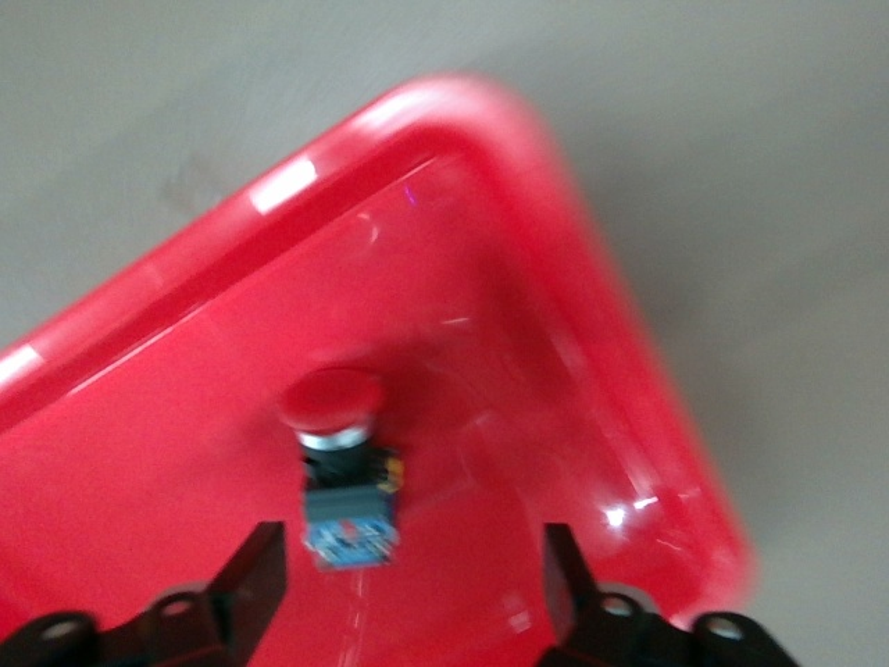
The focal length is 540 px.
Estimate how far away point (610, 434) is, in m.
0.24
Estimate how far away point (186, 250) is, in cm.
17.6
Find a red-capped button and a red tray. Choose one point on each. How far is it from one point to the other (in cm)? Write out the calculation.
Red-capped button: pixel (335, 399), depth ~ 20.9 cm
Red tray: pixel (421, 249), depth ~ 21.0 cm
Gap across the image ~ 6.7 cm
Depth gap = 21.0 - 20.9 = 0.1 cm
Distance = sqrt(gap across the image**2 + depth gap**2) = sqrt(6.7**2 + 0.1**2) = 6.7 cm
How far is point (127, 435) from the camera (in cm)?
23.1
